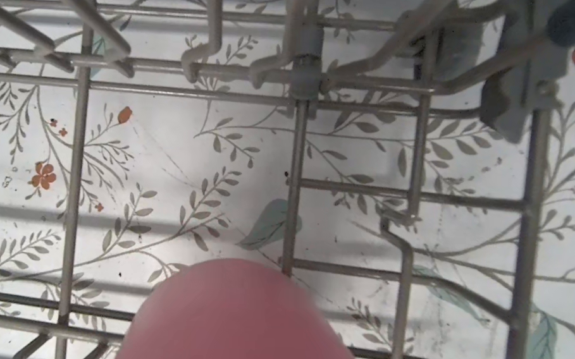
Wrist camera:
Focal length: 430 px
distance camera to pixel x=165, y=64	20.0 cm.
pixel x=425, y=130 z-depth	20.1 cm.
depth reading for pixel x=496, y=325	20.9 cm.
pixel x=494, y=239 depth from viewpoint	20.9 cm.
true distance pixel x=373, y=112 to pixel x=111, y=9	13.5 cm.
